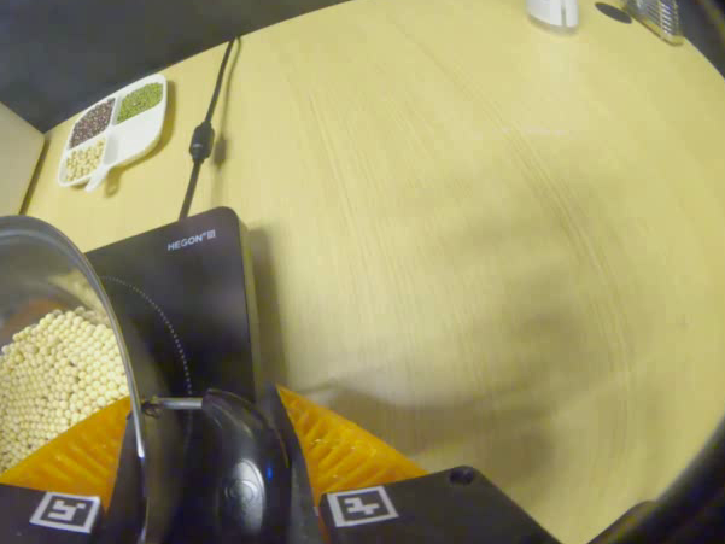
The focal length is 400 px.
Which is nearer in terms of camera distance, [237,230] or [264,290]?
[237,230]

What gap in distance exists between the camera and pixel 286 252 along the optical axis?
0.862 ft

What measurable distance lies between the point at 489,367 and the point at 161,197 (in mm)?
305

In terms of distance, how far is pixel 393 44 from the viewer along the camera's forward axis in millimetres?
332

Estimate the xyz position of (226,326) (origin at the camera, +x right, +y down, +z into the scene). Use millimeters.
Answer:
(-69, 33, 191)

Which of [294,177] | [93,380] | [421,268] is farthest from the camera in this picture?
[294,177]

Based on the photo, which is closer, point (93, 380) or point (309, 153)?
point (93, 380)

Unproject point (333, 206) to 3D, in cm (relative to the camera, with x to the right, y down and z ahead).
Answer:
(-2.0, -5.2, 27.1)

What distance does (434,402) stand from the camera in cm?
20.9

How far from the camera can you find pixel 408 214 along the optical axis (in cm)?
25.9

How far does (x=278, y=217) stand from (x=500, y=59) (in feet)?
0.890

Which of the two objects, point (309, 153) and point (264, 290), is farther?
point (309, 153)

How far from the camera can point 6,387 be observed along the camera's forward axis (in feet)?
0.571

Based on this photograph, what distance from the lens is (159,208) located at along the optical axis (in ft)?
0.985

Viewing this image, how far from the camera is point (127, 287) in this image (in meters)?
0.206

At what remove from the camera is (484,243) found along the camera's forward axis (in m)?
0.241

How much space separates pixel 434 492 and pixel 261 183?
0.896 feet

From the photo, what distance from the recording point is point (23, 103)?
325 mm

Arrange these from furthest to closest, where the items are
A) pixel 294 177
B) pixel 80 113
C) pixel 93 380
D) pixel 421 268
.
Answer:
1. pixel 80 113
2. pixel 294 177
3. pixel 421 268
4. pixel 93 380

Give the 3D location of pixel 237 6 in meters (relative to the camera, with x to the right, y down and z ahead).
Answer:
(-0.113, -0.356, 0.342)

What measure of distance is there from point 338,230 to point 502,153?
0.140m

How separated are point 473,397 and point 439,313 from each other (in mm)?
60

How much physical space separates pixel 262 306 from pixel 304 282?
1.31 inches
